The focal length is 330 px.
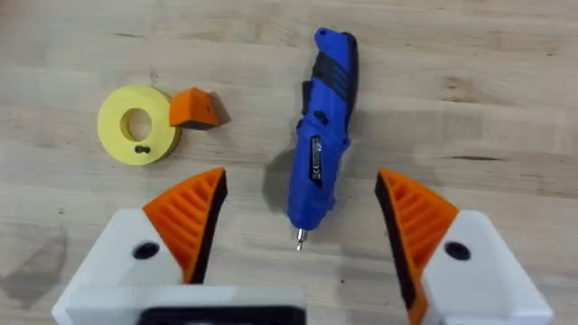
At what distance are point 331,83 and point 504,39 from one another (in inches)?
7.68

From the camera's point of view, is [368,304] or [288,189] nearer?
[288,189]

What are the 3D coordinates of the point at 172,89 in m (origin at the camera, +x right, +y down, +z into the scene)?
(-0.137, -0.077, 0.375)

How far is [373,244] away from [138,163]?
275 millimetres

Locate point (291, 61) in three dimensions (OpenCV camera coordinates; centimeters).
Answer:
(-0.2, -10.6, 36.5)

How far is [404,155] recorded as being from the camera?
1.187 ft

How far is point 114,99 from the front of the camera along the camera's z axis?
0.36m

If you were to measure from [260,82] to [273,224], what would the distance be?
160mm

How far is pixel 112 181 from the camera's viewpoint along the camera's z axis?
1.260 feet

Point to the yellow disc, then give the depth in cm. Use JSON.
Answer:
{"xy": [135, 136], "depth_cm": 37.8}

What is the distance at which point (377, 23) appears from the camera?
357 millimetres

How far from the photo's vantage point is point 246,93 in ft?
1.21

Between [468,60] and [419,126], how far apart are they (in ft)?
0.29

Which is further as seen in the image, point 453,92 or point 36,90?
point 36,90

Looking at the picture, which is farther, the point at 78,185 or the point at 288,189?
the point at 78,185

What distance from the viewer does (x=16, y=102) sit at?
0.39 m

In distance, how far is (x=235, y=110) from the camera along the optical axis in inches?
14.62

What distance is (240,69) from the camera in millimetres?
369
